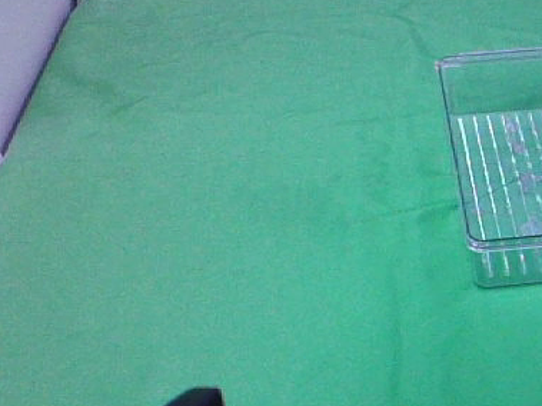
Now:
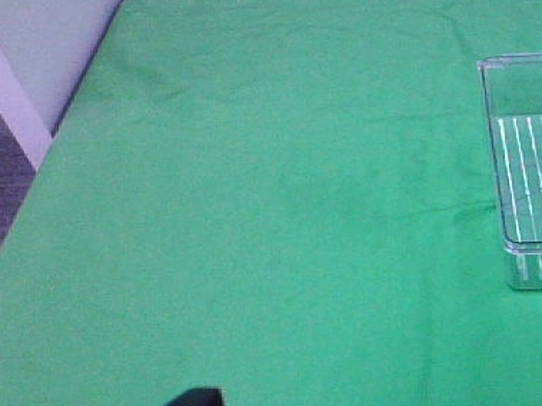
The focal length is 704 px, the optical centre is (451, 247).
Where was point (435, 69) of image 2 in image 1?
[393, 70]
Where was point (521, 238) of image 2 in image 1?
[485, 235]
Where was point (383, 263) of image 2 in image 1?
[349, 267]
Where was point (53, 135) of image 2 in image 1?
[3, 153]
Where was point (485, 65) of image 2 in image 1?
[442, 64]
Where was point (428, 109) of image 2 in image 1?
[388, 111]
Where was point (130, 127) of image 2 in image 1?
[84, 142]
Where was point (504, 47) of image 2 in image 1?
[461, 46]
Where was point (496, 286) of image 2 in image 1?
[463, 285]
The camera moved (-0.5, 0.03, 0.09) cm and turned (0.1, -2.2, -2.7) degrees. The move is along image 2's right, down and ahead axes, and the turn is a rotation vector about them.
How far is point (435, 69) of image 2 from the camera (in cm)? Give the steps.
Match in image 1: (393, 70)
Lens distortion: small
Without the rotation = (393, 70) rotated by (-0.1, 2.2, 2.7) degrees = (428, 70)
Disparity in x = 428 - 435 = -7 px, too small to triangulate
Depth ≈ 59.9 cm
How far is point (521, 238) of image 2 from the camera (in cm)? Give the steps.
Match in image 1: (485, 235)
Lens distortion: small
Without the rotation = (485, 235) rotated by (-0.1, 2.2, 2.7) degrees = (513, 238)
Disparity in x = 513 - 521 = -8 px, too small to triangulate
Depth ≈ 47.1 cm
